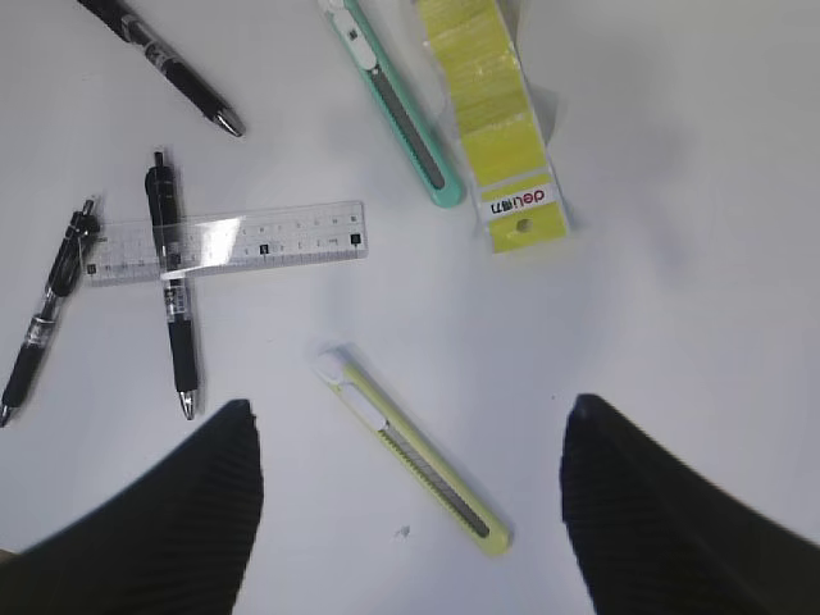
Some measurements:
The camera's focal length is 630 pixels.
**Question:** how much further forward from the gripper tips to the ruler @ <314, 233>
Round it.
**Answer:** 0.21 m ahead.

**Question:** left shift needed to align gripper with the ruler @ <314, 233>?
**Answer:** Yes

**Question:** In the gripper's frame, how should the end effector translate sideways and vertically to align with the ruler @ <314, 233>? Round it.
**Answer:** Shift 0.04 m to the left and 0.04 m down.

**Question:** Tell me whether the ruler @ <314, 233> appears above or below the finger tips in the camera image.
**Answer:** In the camera image, the ruler @ <314, 233> is above the finger tips.

